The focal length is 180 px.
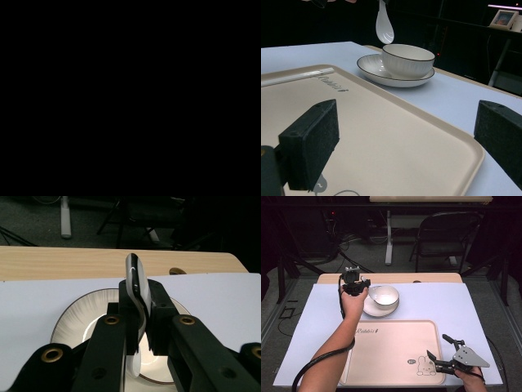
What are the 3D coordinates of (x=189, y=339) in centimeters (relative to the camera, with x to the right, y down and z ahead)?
(2.1, 1.6, 6.3)

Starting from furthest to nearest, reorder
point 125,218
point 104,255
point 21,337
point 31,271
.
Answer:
point 125,218 > point 104,255 > point 31,271 > point 21,337

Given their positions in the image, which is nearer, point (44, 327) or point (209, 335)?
point (209, 335)

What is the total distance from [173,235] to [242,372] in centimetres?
157.4

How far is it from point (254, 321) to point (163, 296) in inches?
14.68

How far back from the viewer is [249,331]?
348 mm

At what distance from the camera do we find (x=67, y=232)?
127.1 cm

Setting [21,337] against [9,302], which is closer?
[21,337]

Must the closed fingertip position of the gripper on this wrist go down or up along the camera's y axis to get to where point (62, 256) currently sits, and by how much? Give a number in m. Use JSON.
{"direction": "up", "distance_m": 0.083}

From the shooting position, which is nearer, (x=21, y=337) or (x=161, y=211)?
(x=21, y=337)

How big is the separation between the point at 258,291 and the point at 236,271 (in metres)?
0.091

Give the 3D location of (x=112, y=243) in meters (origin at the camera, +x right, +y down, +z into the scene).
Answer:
(-0.144, -0.393, 1.384)

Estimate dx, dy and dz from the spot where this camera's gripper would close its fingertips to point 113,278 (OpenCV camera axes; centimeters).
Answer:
(-3.9, -3.6, 21.8)

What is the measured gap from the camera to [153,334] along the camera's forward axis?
0.085m

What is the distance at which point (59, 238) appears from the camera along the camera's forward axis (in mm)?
1261

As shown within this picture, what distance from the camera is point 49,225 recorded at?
1.307m

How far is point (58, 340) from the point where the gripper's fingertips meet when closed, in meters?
0.149

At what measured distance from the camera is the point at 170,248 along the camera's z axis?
1498mm

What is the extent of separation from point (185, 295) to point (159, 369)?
16.3 centimetres

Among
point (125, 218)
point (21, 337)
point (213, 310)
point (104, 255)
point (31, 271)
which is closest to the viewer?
point (21, 337)

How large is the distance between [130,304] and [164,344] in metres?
0.026

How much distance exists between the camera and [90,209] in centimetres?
157.4

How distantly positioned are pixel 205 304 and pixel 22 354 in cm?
32.1

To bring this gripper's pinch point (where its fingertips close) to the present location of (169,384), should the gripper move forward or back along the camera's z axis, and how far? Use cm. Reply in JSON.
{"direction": "forward", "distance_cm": 6.4}

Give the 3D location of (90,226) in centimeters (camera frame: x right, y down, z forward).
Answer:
(-32.3, -54.9, 143.4)

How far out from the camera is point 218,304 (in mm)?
367

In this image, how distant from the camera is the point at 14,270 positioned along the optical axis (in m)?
0.308
